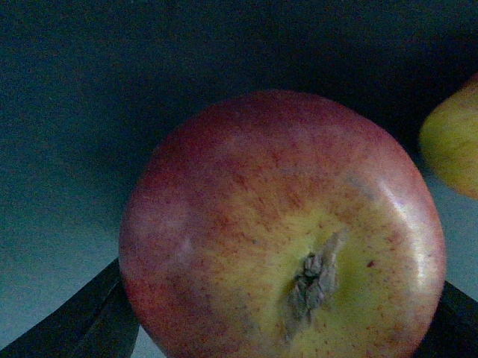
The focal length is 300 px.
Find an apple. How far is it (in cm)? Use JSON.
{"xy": [284, 232], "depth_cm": 5.6}
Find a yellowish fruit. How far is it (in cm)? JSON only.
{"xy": [455, 134], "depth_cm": 10.1}
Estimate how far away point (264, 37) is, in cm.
11.9
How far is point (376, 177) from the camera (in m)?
0.058
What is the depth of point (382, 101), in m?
0.127
